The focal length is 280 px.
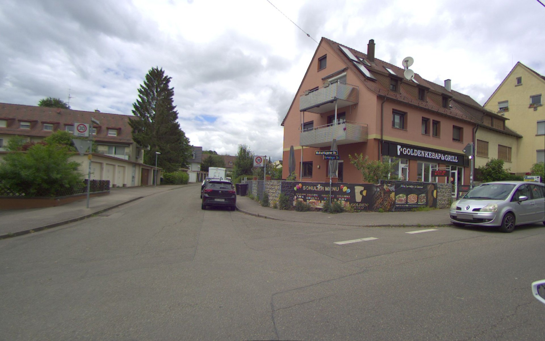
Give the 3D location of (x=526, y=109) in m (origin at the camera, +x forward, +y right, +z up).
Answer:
(29.59, 26.70, 6.37)

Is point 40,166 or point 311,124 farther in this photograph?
point 311,124

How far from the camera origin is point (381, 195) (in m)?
12.8

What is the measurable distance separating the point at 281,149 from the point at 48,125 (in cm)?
3863

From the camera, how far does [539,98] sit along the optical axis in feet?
94.2

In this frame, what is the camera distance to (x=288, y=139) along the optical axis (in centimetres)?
2747

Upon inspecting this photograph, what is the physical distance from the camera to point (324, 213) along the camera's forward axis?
1193cm

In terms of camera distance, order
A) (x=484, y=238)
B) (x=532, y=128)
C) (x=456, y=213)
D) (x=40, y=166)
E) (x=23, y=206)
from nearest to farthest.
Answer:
(x=484, y=238)
(x=456, y=213)
(x=23, y=206)
(x=40, y=166)
(x=532, y=128)

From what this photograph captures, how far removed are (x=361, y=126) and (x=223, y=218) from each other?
13.0 metres

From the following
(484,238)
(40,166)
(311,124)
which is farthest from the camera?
(311,124)

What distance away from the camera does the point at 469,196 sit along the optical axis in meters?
9.57

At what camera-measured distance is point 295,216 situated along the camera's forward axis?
37.0ft

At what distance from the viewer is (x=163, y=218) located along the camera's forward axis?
33.0 feet

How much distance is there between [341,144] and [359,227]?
42.3ft

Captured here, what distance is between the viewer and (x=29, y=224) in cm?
826

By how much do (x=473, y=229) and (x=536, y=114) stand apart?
30.1 m

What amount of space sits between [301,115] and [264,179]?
11353 mm

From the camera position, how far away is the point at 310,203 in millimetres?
13376

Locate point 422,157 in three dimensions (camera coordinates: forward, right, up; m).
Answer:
(21.64, 11.43, 1.10)

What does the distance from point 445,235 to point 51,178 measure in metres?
15.8

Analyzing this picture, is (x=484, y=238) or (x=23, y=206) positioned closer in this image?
(x=484, y=238)

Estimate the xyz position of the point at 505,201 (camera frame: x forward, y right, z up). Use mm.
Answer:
(8820, 7294, -859)

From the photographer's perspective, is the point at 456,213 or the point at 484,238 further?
the point at 456,213
